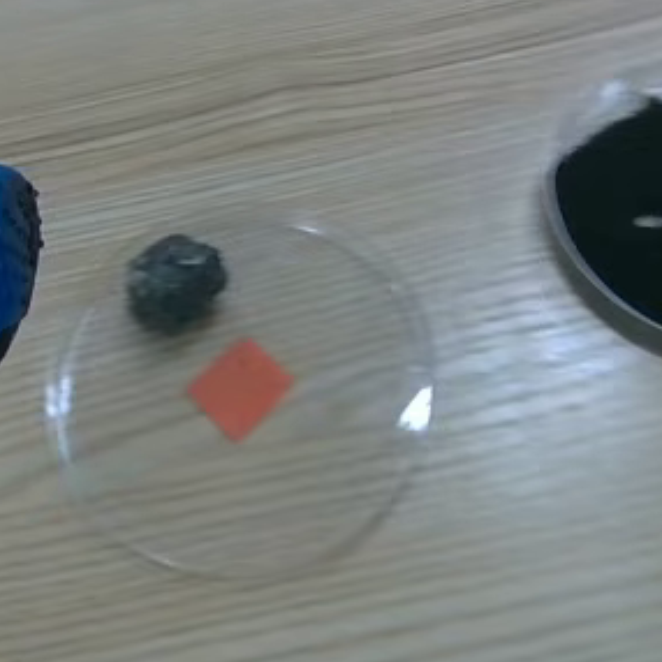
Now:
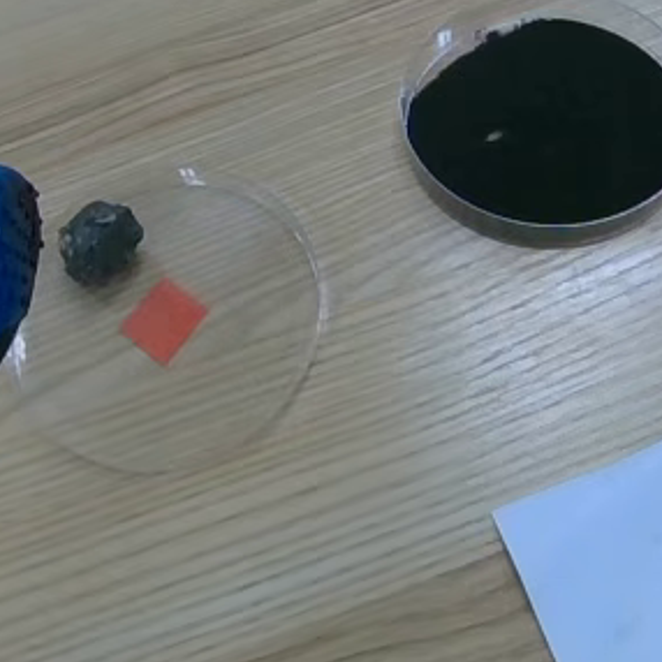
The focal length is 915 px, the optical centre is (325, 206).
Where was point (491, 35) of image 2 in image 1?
[652, 101]
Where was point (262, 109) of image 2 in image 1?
[377, 149]
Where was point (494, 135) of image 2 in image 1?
[649, 221]
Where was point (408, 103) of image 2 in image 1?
[553, 167]
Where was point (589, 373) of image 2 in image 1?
out of view
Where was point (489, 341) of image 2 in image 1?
[630, 474]
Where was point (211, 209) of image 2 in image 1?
[308, 259]
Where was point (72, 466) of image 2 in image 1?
[113, 553]
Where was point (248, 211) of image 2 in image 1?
[351, 269]
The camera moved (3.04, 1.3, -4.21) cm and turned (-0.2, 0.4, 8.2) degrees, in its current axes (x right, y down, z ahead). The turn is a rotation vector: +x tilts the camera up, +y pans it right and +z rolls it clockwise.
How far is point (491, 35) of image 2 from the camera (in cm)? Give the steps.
Match in image 1: (652, 101)
Lens distortion: small
Without the rotation = (652, 101) rotated by (0.2, -0.4, -8.2) degrees = (627, 53)
Shift in x = 627 - 491 = 136 px
Pixels from centre = 627 - 325 = 302 px
Depth = (focal length × move right - pixels from centre × move ahead) / shift = (915 × 3.04 - 302 × (-4.21)) / 136 = (2781.6 - (-1271.42)) / 136 = 4053.02 / 136 = 29.8 cm
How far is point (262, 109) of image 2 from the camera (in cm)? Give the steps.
Match in image 1: (377, 149)
Lens distortion: small
Without the rotation = (377, 149) rotated by (0.2, -0.4, -8.2) degrees = (362, 139)
Shift in x = 362 - 262 = 100 px
Pixels from centre = 362 - 325 = 37 px
Depth = (focal length × move right - pixels from centre × move ahead) / shift = (915 × 3.04 - 37 × (-4.21)) / 100 = (2781.6 - (-155.77)) / 100 = 2937.37 / 100 = 29.4 cm
